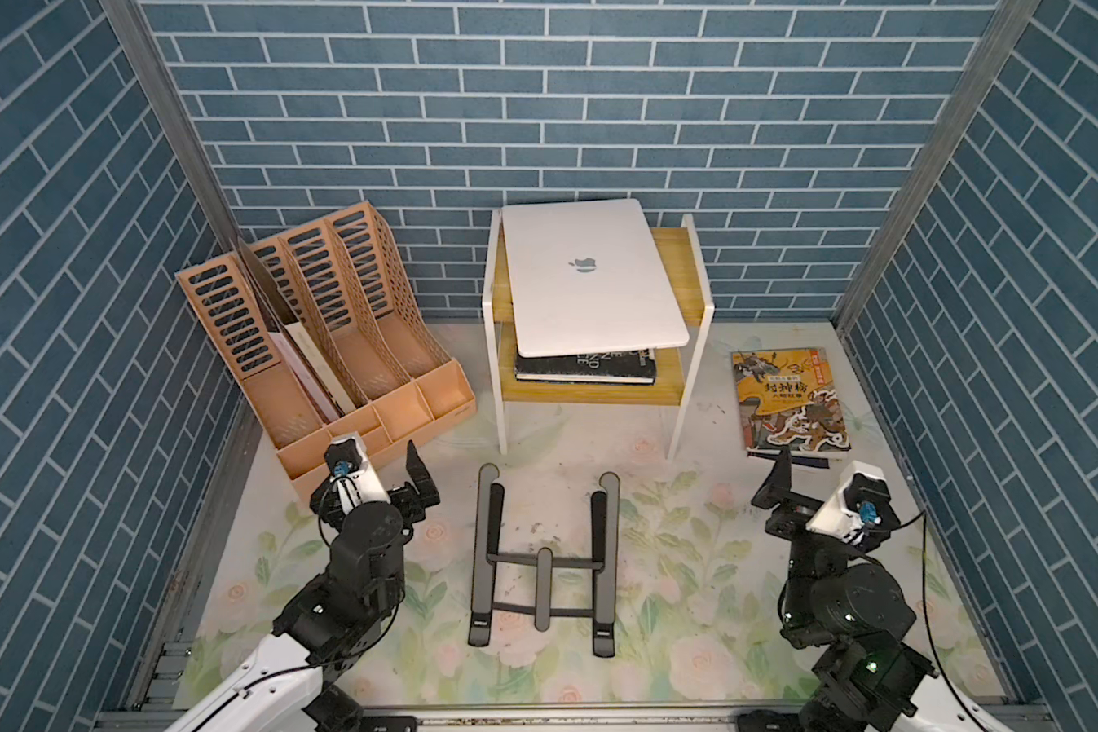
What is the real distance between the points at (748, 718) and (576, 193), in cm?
82.9
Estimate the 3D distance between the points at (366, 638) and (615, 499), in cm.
39.6
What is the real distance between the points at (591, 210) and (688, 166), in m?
0.223
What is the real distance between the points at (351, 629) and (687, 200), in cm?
85.5
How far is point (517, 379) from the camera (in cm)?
91.9
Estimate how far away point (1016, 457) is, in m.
0.832
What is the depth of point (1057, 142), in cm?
76.3
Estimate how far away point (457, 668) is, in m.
0.813
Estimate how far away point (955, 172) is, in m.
0.950
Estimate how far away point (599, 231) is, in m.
0.873
